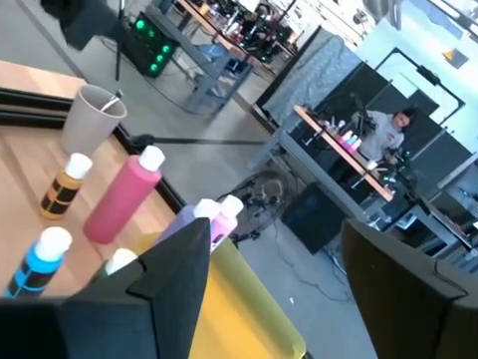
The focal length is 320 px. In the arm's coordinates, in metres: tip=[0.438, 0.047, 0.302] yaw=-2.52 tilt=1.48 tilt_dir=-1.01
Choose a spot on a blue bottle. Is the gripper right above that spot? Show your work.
Blue bottle: at (44, 258)
Going straight down, the gripper lands: below the picture
Gap right in the picture ≈ -0.082 m
Gap up in the picture ≈ 0.148 m
Picture right, in the arm's axes = (cos(yaw), sin(yaw)) = (cos(-2.52), sin(-2.52)) = (-0.813, -0.582)
Picture up, in the arm's axes = (-sin(yaw), cos(yaw)) = (0.582, -0.813)
Move = gap right · picture right + gap up · picture up = -0.082 · (-0.813, -0.582) + 0.148 · (0.582, -0.813) = (0.153, -0.073) m
Goal = tip + move = (0.438, 0.047) + (0.153, -0.073) = (0.591, -0.026) m
Length of the move = √(0.153² + (-0.073)²) = 0.170 m
Lined up (within 0.02 m)? 0.170 ≥ 0.02, so no
